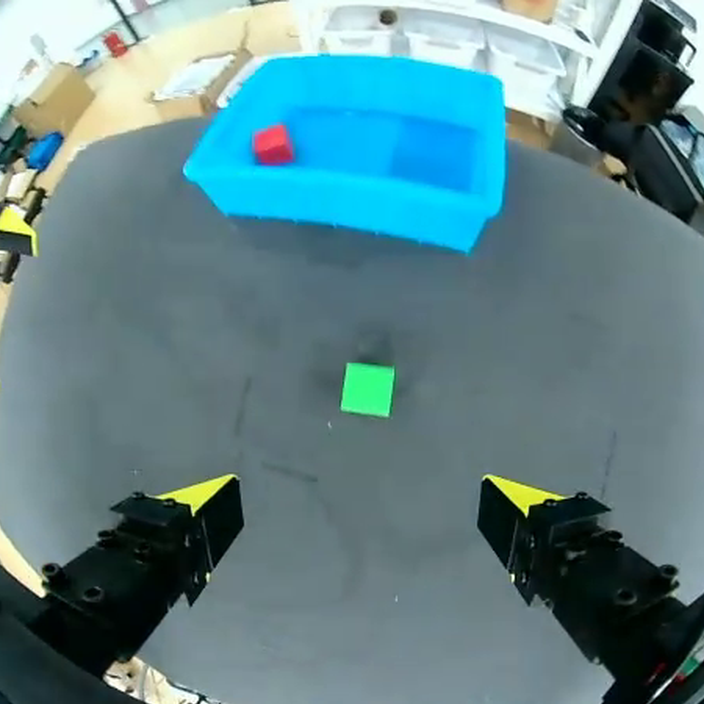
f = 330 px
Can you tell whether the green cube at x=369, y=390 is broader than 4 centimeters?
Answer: No.
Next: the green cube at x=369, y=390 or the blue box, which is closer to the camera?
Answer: The green cube.
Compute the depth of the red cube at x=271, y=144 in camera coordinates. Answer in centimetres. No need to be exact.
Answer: 23 centimeters.
